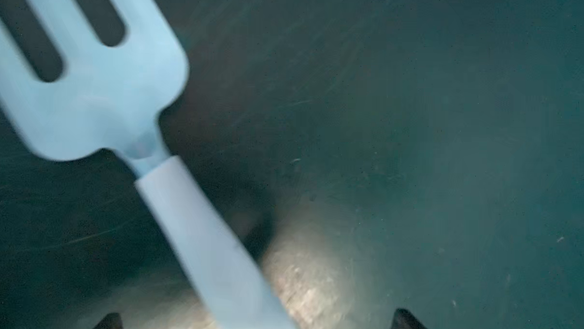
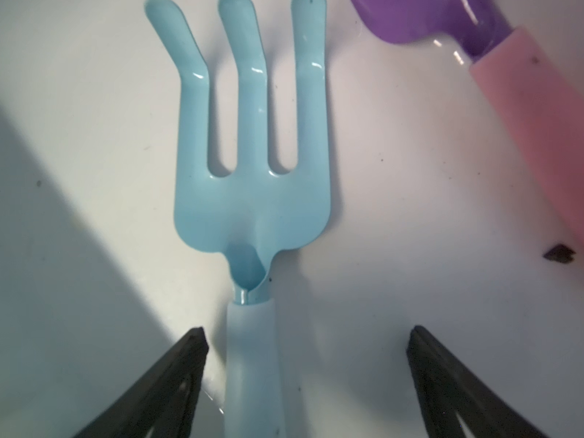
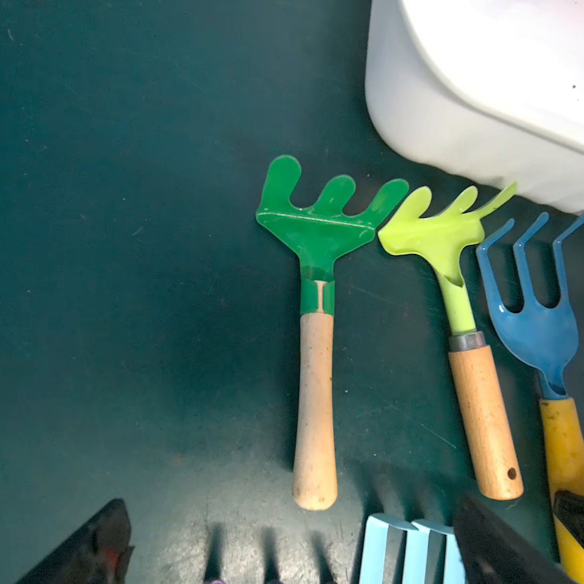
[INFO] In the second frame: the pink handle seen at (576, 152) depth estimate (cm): 9.0
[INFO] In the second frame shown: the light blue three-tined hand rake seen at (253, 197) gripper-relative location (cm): left by 2.1, up by 4.5, forward by 3.6
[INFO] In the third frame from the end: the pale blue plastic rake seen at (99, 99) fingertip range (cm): 9.1
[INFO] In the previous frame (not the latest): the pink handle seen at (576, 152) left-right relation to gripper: right
